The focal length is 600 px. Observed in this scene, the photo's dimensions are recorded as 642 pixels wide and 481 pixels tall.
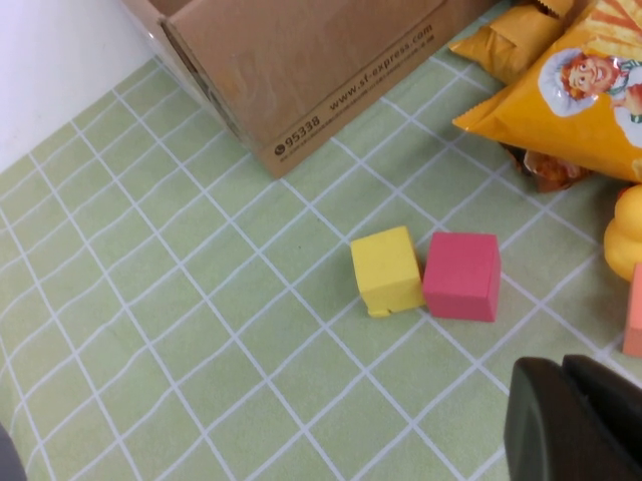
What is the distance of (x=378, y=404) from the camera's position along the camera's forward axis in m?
0.341

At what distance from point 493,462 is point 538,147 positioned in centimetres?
17.1

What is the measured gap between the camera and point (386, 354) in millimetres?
354

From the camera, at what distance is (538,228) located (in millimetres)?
361

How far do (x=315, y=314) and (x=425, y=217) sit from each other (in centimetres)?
9.4

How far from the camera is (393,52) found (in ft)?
1.404

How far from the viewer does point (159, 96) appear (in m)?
0.546

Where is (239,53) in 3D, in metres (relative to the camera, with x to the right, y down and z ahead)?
(-0.045, -0.113, 0.351)

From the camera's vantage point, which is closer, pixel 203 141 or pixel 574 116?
pixel 574 116

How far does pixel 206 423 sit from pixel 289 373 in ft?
0.194

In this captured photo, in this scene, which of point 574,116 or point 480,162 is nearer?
point 574,116

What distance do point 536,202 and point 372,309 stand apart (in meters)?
0.119

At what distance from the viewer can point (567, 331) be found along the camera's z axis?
327 mm

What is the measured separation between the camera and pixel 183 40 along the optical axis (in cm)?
32.9

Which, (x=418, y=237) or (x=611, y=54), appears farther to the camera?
(x=418, y=237)

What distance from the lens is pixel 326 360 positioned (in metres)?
0.365

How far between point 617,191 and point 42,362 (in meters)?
0.397

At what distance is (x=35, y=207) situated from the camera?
1.725 feet

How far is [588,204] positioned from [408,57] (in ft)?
0.552

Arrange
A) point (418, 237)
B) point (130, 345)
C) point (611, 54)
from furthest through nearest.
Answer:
point (130, 345), point (418, 237), point (611, 54)

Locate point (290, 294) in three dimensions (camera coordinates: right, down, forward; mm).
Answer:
(-18, 30, 397)

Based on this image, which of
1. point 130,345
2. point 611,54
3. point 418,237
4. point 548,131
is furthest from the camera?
point 130,345

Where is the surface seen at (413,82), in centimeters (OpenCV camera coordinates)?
(7.1, -12.4, 45.1)
